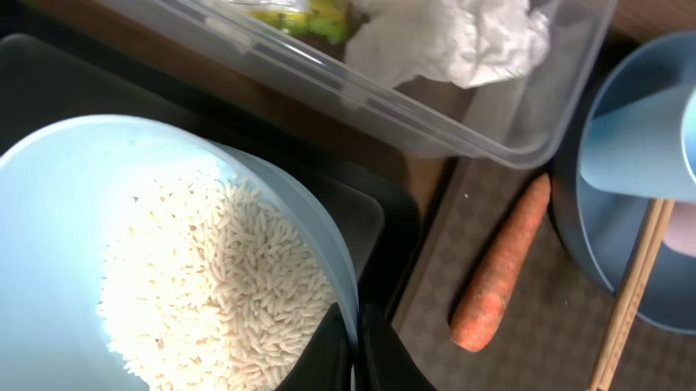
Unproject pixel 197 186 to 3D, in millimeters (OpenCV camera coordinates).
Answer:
(-51, -3, 118)

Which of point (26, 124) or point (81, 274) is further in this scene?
point (26, 124)

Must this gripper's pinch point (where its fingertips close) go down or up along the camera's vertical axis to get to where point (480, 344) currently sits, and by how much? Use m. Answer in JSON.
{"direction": "down", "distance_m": 0.063}

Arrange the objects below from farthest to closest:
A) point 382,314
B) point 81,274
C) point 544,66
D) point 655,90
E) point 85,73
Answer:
point 655,90 → point 85,73 → point 544,66 → point 81,274 → point 382,314

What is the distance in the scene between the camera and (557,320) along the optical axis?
26.7 centimetres

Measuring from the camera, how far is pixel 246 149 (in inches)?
8.77

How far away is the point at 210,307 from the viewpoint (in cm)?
12.0

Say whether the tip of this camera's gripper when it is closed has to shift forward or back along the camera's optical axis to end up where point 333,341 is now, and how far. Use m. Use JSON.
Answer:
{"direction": "back", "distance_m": 0.023}

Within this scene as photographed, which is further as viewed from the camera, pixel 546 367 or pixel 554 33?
pixel 546 367

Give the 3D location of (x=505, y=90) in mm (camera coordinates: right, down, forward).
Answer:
(87, -60, 198)

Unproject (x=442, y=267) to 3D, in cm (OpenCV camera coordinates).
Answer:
(6.4, 5.1, 24.9)

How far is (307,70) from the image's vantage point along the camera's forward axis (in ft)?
0.525

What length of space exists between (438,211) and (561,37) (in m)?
0.124

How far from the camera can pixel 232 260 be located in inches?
4.72

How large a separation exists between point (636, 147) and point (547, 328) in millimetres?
144

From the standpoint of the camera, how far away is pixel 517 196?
0.853 ft

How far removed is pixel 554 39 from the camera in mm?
182

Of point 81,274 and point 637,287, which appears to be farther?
point 637,287

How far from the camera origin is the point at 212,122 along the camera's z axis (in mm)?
218

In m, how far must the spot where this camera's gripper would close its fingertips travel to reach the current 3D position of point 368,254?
0.142

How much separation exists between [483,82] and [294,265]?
0.502ft

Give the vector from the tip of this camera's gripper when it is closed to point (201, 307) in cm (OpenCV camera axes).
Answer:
(-5.0, 0.5, 2.5)

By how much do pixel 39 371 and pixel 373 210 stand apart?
17.7 cm

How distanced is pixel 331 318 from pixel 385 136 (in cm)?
16.6

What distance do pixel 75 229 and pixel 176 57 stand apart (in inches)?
5.52

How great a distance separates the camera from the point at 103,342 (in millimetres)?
123

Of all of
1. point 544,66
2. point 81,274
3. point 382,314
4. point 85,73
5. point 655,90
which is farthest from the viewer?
point 655,90
